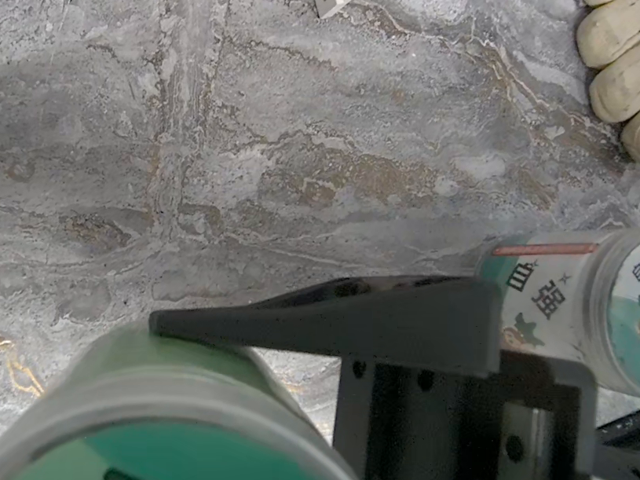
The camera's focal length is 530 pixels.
How far back from the lens is the point at <53, 207>?
A) 16 cm
B) 43 cm
C) 10 cm
D) 26 cm

D) 26 cm

From the camera, how far is the point at <11, 93>?
A) 26 cm
B) 78 cm
C) 54 cm
D) 37 cm

A) 26 cm

Please report the distance between the lens and the point at <177, 430>.
A) 11 cm
B) 8 cm
C) 5 cm
D) 17 cm

B) 8 cm

I want to know how far the point at <104, 104> is from the camera.
A) 19 cm
B) 28 cm

B) 28 cm

quick check: the point at <533, 284> or the point at <546, 119> closer to cam?
A) the point at <546, 119>
B) the point at <533, 284>

B) the point at <533, 284>

What's the depth of the point at <445, 93> in this frame?
A) 19 cm
B) 38 cm

B) 38 cm

How far is it from the point at <53, 207> over to the point at <533, 284>?
A) 28 cm
B) 17 cm
C) 10 cm

A) 28 cm

